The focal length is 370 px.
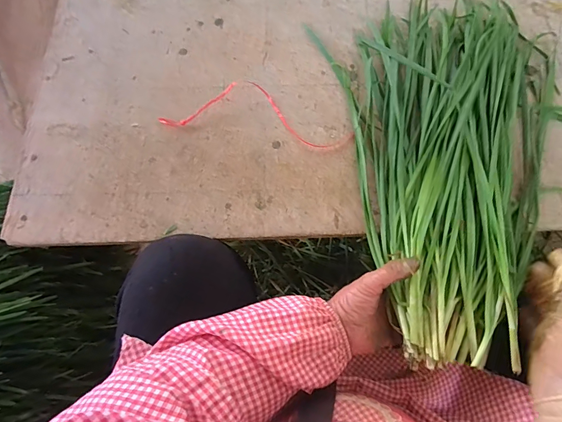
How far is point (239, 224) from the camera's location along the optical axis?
1.442 ft

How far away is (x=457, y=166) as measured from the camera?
1.252 feet

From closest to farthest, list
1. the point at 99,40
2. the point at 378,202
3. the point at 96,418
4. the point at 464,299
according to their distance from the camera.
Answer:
the point at 96,418 → the point at 464,299 → the point at 378,202 → the point at 99,40

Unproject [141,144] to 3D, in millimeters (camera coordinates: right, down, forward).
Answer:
(-173, -83, 483)

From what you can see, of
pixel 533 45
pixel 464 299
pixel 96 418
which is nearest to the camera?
pixel 96 418

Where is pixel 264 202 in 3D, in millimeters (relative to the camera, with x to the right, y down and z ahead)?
(-19, -10, 445)

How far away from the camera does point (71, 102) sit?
0.510 metres

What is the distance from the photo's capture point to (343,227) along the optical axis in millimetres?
423

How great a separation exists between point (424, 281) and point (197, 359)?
0.223 m

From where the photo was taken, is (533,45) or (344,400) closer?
(344,400)

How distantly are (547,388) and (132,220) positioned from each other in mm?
450

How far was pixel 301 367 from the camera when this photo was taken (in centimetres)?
32.5

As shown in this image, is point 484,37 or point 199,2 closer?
point 484,37

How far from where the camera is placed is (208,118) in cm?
48.6

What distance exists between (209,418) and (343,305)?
0.153 meters

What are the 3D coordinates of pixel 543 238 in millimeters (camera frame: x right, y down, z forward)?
(581, 62, 758)

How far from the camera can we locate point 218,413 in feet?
0.932

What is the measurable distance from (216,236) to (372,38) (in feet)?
1.094

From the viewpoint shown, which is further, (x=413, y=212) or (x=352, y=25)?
(x=352, y=25)

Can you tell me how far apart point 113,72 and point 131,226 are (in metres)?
0.224

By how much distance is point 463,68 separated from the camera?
0.433m

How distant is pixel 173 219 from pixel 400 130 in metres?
0.292

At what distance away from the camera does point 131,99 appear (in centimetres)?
50.7
